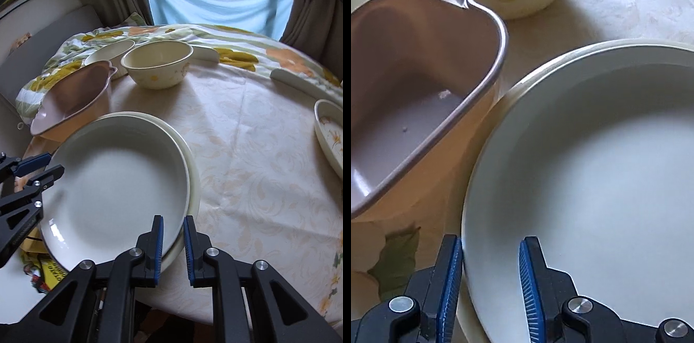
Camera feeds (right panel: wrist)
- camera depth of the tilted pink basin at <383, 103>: 0.212 meters.
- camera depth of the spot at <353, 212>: 0.111 meters.
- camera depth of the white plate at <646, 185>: 0.140 meters.
